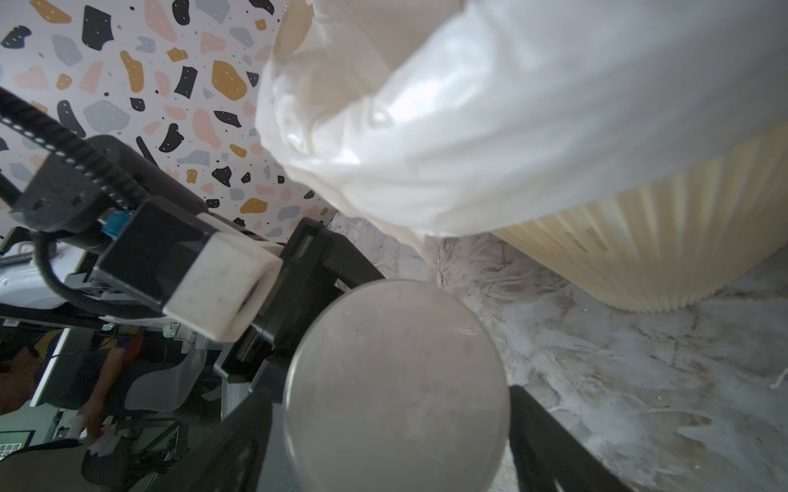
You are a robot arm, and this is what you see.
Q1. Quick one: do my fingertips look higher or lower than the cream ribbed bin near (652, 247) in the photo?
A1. lower

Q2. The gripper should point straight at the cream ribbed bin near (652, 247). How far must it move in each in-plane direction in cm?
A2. 9 centimetres right and 4 centimetres up

